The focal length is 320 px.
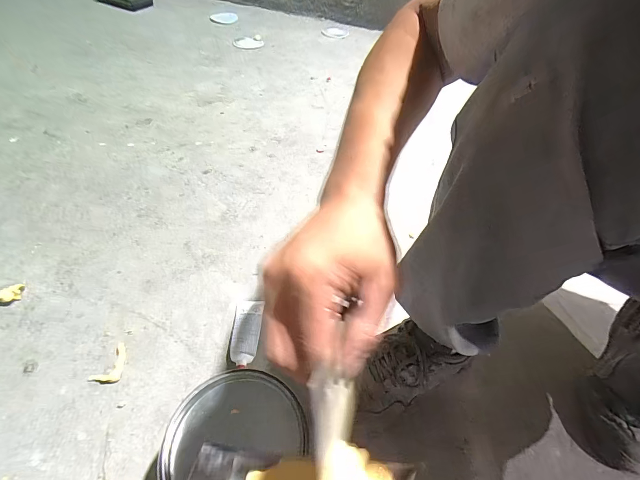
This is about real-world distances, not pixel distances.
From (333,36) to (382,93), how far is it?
46.12 inches

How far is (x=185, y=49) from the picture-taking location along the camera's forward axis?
3.297 feet

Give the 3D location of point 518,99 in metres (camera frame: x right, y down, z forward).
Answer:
(0.108, -0.076, 0.172)

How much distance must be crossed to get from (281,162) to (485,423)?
0.627 m

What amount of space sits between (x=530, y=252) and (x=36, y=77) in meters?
1.149

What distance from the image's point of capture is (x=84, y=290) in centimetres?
51.7

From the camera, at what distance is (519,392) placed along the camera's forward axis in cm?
47.7

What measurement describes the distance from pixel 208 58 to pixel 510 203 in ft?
3.531

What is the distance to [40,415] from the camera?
415mm

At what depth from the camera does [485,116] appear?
0.195m

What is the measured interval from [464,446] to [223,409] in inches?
12.71

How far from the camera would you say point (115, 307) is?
0.506 m

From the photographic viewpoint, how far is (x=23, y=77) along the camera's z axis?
0.803 meters

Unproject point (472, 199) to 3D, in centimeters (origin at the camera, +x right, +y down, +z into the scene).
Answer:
(10.7, -2.9, 22.4)

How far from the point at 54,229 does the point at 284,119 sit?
0.575 metres

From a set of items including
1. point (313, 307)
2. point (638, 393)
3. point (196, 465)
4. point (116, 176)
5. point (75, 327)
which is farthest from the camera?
point (116, 176)

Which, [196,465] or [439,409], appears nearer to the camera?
[196,465]

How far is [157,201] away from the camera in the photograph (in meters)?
0.646

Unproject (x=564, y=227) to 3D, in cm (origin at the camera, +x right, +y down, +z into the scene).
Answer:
(15.9, -0.8, 20.6)

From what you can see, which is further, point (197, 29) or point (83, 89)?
point (197, 29)

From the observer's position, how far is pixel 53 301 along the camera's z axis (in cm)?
50.3

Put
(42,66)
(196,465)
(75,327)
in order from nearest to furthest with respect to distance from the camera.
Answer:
(196,465) → (75,327) → (42,66)

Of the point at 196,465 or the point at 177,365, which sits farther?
the point at 177,365
